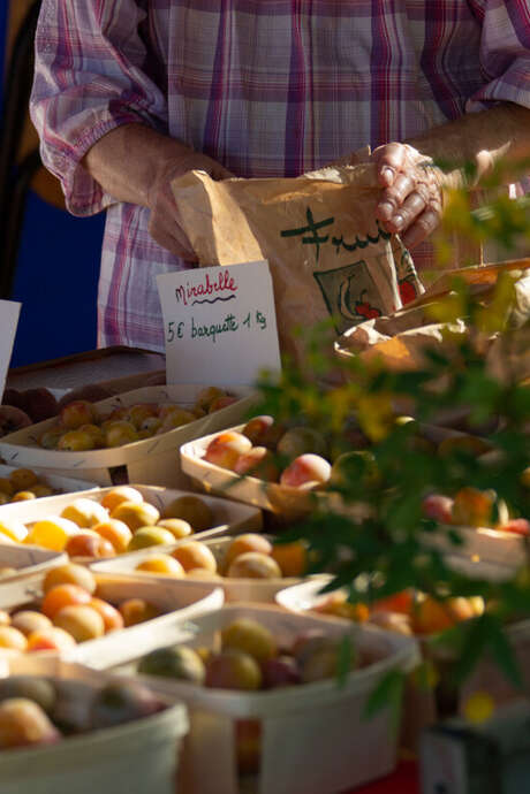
[request] In three-dimensional space, how far apart are the handwritten price sign near [219, 325] and the fruit basket near [286, 717] in m? A rough figure will do. Digits only.
[reply] 0.8
[request] depth from camera for the small round fruit near [174, 664]
Report lengths in m. A rough figure will do. Digits only.
[reply] 0.9
[request] depth of the brown paper bag near [303, 244]
Report lengths in m. A rough figure will do. Digits only.
[reply] 1.6
